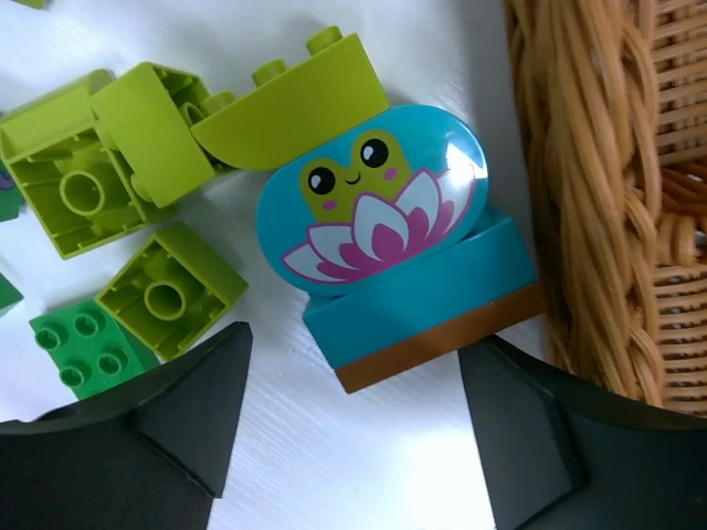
* **the lime-yellow lego at 303,105 L-R distance from jaws:** 1.1 cm to the left
* **the lime brick at 62,159 L-R distance from jaws:** 8.5 cm to the left
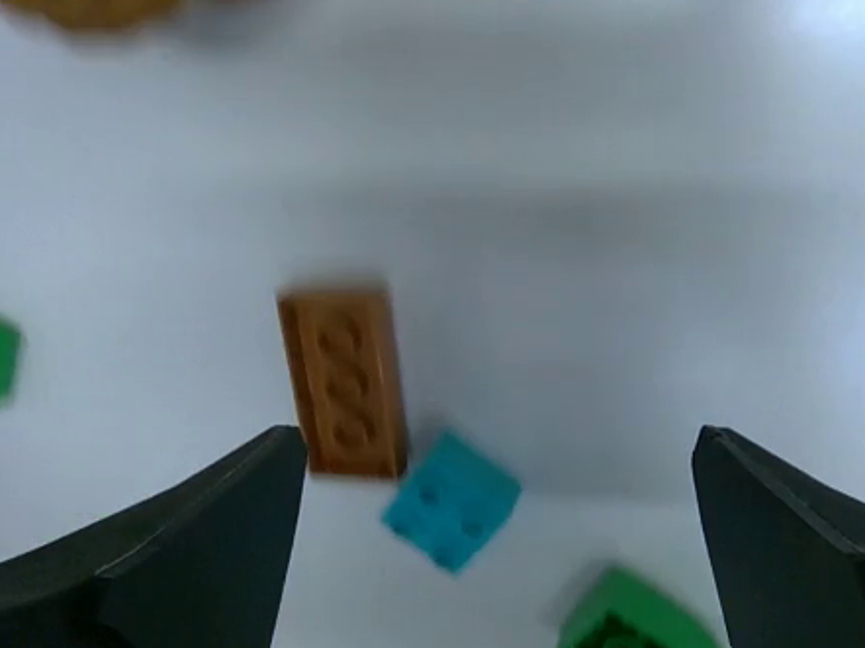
* **the small brown brick at 337,327 L-R distance from jaws:** 5.0 cm to the left
* **the green two-by-four brick at 629,641 L-R distance from jaws:** 3.9 cm to the right
